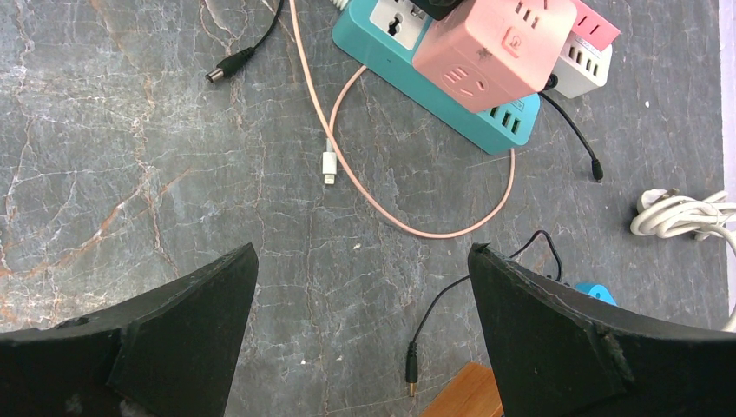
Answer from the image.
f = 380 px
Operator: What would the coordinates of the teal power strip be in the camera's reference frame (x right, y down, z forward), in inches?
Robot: 3.7, -2.2, 10.5
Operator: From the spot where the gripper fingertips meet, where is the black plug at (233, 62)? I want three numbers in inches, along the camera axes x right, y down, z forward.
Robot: -3.0, -4.1, 2.9
